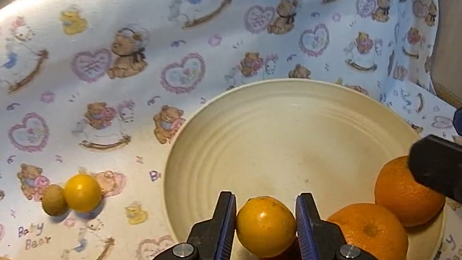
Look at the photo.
### Which side of the large yellow fruit at pixel x=264, y=226 is the inner side, facing the orange at pixel x=410, y=200, in the image, left or right?
Options: left | right
right

### As a diptych made by cutting this image in two, which panel shows the orange at pixel x=410, y=200, left or right?
Options: left | right
right

